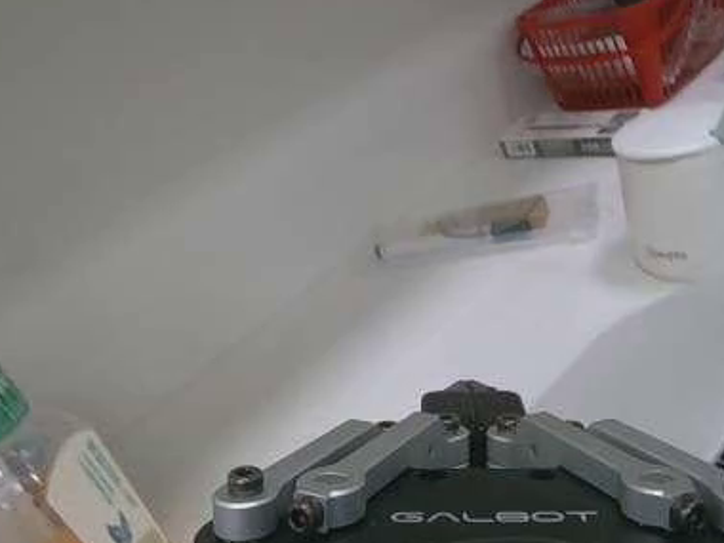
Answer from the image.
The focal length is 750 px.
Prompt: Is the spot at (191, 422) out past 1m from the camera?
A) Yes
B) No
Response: B

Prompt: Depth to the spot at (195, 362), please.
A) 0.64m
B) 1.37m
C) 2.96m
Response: A

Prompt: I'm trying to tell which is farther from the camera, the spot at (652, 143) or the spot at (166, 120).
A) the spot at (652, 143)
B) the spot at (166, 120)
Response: B

